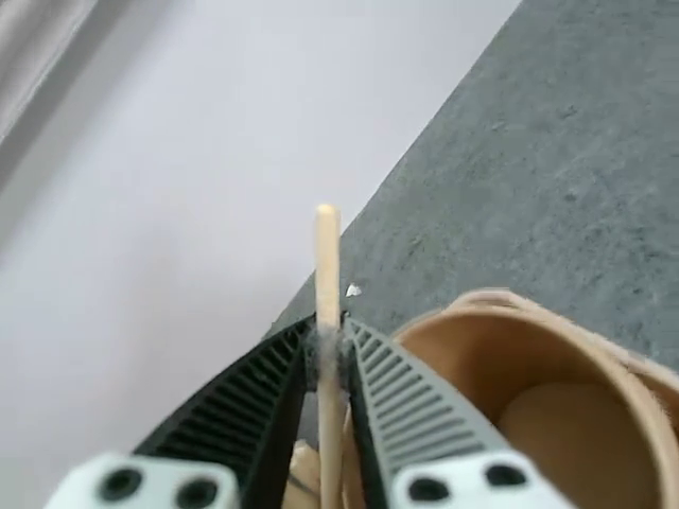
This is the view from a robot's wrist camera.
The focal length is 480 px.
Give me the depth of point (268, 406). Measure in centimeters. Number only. 9.8
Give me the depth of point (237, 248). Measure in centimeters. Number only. 42.4
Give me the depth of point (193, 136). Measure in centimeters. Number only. 36.3
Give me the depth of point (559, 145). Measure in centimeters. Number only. 29.8
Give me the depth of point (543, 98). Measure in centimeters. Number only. 31.6
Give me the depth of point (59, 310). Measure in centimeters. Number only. 36.9
